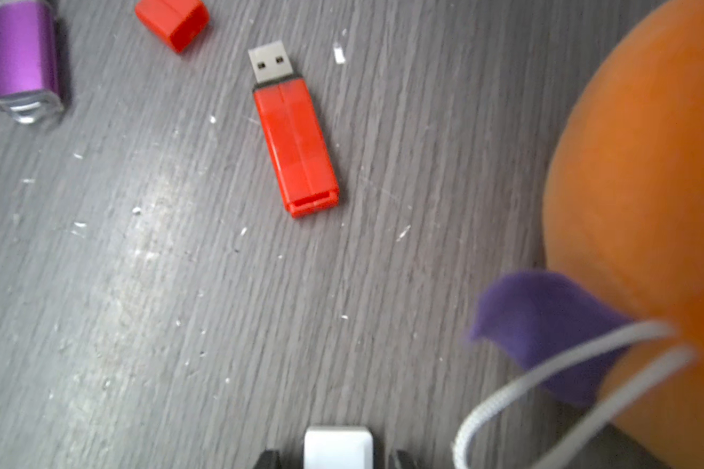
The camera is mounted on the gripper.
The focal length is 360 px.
1. Suppose a half-photo thumbnail must include the purple usb drive located at 27,90. Which half, left or right, should it show? Format: JSON
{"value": "left"}
2. With y measured upward from the image's bottom edge, which of the purple usb drive located at 27,90 or the red usb drive located at 301,161 comes first when sorting by y ascending? Format: JSON
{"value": "the red usb drive"}
3. Keeping the red usb drive located at 301,161 visible while masking the purple usb drive located at 27,90, from which side of the image should a card slide in: left or right? Format: JSON
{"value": "left"}
